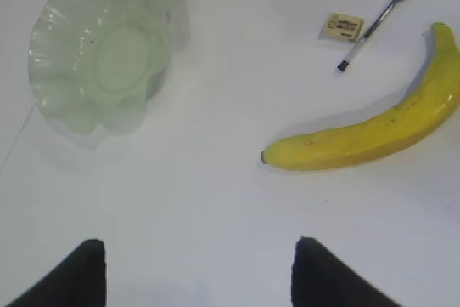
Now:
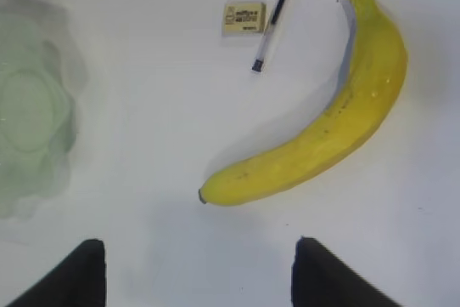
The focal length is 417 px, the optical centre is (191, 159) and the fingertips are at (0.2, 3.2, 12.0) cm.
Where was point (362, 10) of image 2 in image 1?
[443, 43]
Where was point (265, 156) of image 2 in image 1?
[331, 131]
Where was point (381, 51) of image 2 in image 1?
[452, 71]
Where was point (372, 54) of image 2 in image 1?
[445, 72]
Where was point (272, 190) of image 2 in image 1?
[329, 161]
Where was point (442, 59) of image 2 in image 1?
out of view
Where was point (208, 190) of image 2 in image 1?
[271, 152]
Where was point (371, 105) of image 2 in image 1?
[436, 108]
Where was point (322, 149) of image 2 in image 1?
[385, 134]
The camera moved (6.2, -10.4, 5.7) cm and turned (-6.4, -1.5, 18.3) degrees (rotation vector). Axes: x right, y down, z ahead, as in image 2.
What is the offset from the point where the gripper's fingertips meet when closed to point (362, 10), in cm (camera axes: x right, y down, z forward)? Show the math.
In image 1: (443, 43)
Lens distortion: small
Without the rotation = (443, 43) rotated by (6.4, 1.5, -18.3) degrees = (411, -92)
Disparity in y = -92 − 10 = -102 px
Pixels from centre = -92 − 159 = -251 px
Depth = (focal length × move down − pixels from centre × move ahead) / disparity = (417 × (-10.4) − (-251) × 5.7) / (-102) = (-4336.8 − (-1430.7)) / (-102) = -2906.1 / (-102) = 28.5 cm
Right of the camera = (x − centre x) × depth / focal length = (362 − 191) × 28.5 / 417 = 11.7 cm
Down from the camera = (y − centre y) × depth / focal length = (10 − 159) × 28.5 / 417 = -10.2 cm
From the fingertips = (right, down, depth) − fingertips = (11.7, -10.2, 28.5) − (0.2, 3.2, 12.0) = (11.5, -13.4, 16.5) cm
Between the fingers? no
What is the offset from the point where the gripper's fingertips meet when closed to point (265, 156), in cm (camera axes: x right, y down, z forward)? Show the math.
In image 1: (331, 131)
Lens distortion: small
Without the rotation = (331, 131) rotated by (6.4, 1.5, -18.3) degrees = (322, 38)
Disparity in y = 38 − 156 = -118 px
Pixels from centre = 38 − 159 = -121 px
Depth = (focal length × move down − pixels from centre × move ahead) / disparity = (417 × (-10.4) − (-121) × 5.7) / (-118) = (-4336.8 − (-689.7)) / (-118) = -3647.1 / (-118) = 30.9 cm
Right of the camera = (x − centre x) × depth / focal length = (265 − 191) × 30.9 / 417 = 5.5 cm
Down from the camera = (y − centre y) × depth / focal length = (156 − 159) × 30.9 / 417 = -0.2 cm
From the fingertips = (right, down, depth) − fingertips = (5.5, -0.2, 30.9) − (0.2, 3.2, 12.0) = (5.3, -3.4, 18.9) cm
Between the fingers? no
